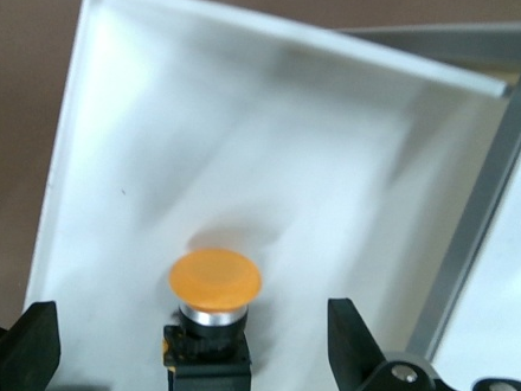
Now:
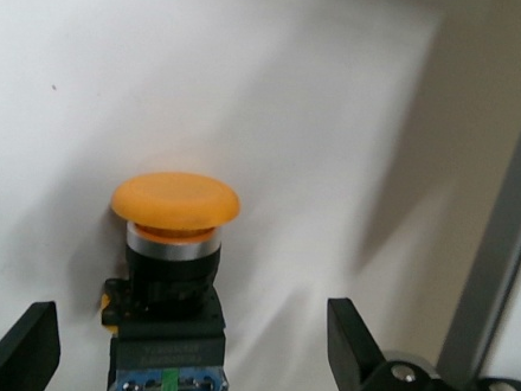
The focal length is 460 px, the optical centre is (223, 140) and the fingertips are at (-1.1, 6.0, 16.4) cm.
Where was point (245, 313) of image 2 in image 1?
[267, 347]
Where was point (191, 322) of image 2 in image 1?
[227, 365]
